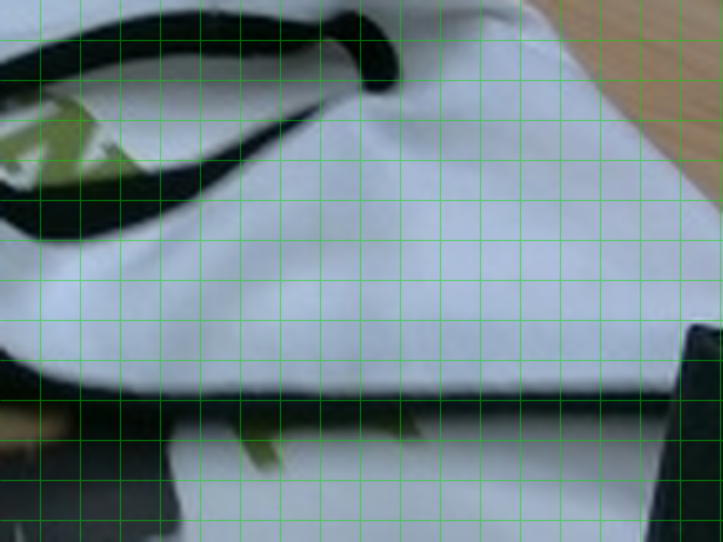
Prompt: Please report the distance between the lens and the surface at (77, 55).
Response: 237 millimeters

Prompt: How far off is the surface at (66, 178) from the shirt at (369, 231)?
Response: 58 millimeters

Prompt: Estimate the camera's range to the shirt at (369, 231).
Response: 212 millimeters

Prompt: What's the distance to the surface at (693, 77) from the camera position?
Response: 288 millimeters

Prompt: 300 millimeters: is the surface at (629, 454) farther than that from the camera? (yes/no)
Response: no

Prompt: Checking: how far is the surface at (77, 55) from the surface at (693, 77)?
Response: 142 millimeters

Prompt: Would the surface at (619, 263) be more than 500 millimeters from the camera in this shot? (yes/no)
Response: no

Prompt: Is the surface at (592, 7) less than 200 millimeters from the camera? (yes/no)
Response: no

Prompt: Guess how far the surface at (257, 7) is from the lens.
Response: 241 millimeters

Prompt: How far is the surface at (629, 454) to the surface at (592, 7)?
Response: 145 millimeters

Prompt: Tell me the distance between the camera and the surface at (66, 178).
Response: 216 millimeters

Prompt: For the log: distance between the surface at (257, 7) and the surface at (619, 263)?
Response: 88 millimeters

